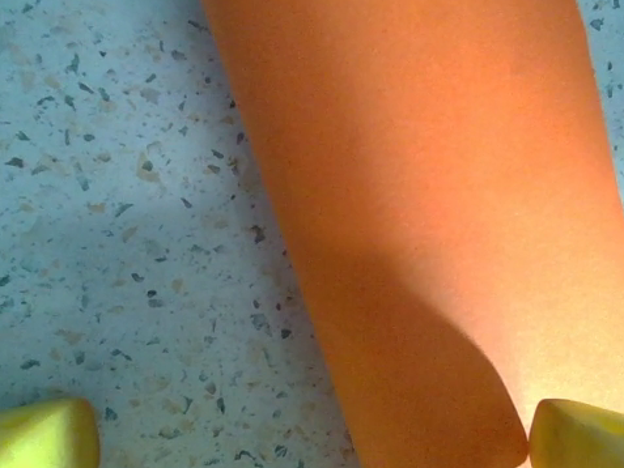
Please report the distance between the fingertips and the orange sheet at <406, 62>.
About 2.6 in from the orange sheet at <406, 62>.

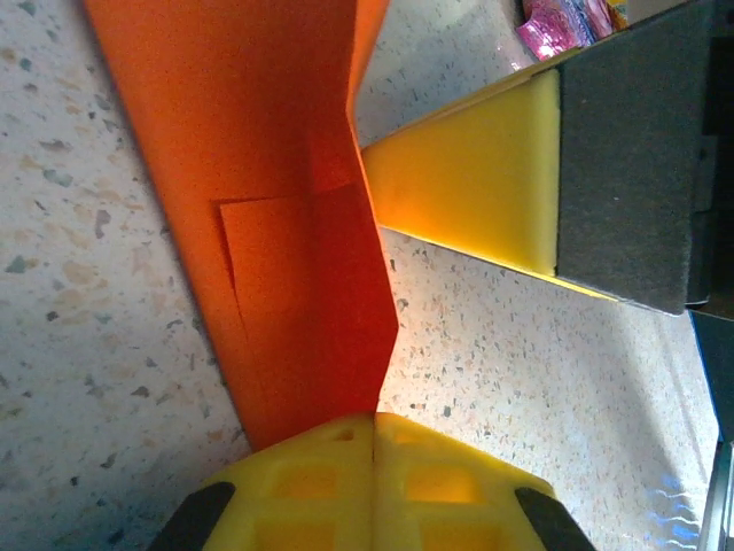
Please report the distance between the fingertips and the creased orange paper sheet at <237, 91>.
About 3.0 in from the creased orange paper sheet at <237, 91>.

